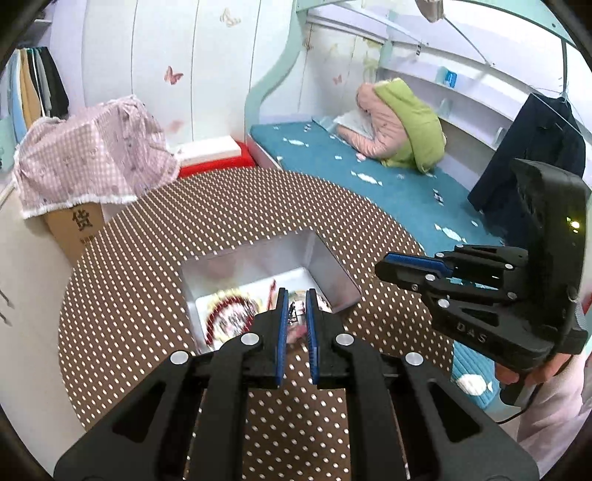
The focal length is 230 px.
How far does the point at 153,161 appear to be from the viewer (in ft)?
3.345

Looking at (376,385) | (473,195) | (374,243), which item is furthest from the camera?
(473,195)

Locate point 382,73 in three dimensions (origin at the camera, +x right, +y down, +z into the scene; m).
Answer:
(0.749, -1.429, 1.480)

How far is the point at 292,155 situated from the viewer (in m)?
1.172

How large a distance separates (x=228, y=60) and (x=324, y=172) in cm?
99.0

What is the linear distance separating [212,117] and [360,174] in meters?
1.042

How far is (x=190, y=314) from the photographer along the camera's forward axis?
0.162 metres

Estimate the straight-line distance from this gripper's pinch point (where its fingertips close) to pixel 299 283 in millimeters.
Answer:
138

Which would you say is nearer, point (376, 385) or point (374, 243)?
point (376, 385)

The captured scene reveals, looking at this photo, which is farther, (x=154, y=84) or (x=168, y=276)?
(x=154, y=84)

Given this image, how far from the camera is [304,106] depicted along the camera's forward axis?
1533 millimetres

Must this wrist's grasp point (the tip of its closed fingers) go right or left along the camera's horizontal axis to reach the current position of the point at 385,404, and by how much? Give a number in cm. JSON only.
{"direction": "right", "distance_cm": 2.4}

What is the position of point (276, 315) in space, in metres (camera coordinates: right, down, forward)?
(-0.008, 0.034, 0.095)

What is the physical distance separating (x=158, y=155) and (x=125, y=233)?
100.8cm

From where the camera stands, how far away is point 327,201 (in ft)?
1.312

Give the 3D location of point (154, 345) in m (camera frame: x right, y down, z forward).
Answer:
(-0.149, 0.113, 0.187)

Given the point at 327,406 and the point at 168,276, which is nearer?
the point at 327,406

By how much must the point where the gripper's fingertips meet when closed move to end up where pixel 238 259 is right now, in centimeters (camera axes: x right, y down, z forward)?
(-5.7, -1.4, 8.9)

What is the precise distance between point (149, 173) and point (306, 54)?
1.315 m

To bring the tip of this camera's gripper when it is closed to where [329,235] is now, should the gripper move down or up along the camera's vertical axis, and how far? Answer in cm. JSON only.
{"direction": "up", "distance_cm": 3.9}

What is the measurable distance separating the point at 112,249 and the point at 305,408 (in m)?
0.340

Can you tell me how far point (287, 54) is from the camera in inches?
46.32

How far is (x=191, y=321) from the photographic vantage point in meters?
0.154

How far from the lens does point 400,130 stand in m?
1.092

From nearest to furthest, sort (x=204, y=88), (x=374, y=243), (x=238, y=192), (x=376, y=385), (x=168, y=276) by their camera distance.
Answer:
(x=376, y=385) → (x=168, y=276) → (x=374, y=243) → (x=238, y=192) → (x=204, y=88)

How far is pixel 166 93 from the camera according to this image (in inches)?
40.71

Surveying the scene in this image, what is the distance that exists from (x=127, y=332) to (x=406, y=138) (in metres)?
1.404
